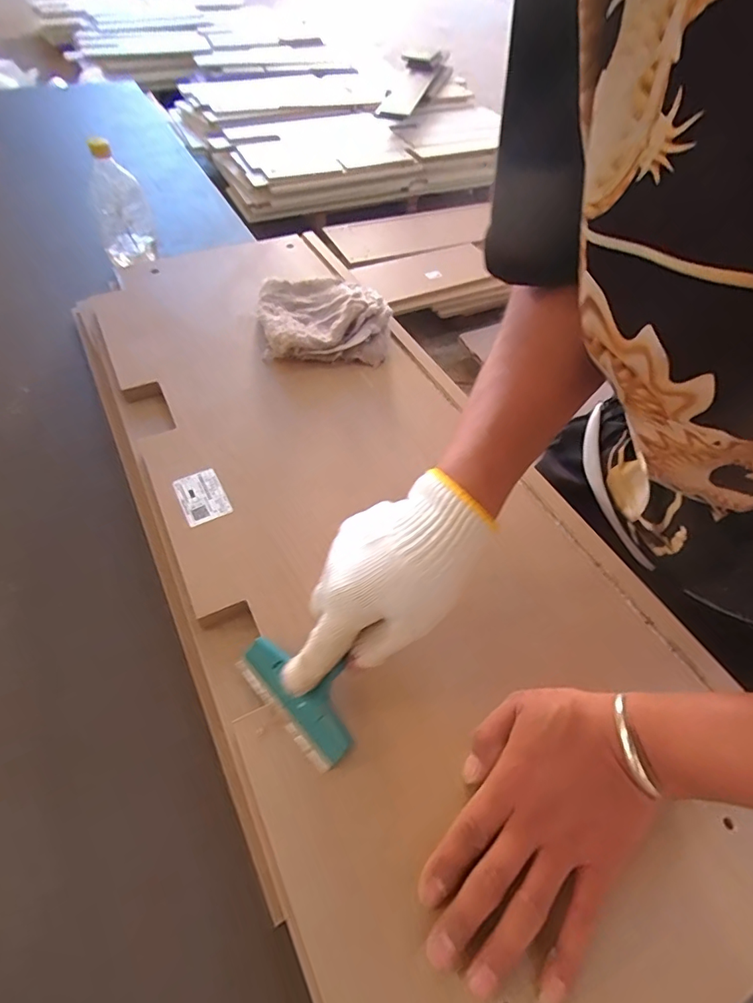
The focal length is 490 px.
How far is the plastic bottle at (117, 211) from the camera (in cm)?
83.5
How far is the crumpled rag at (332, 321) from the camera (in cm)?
62.2
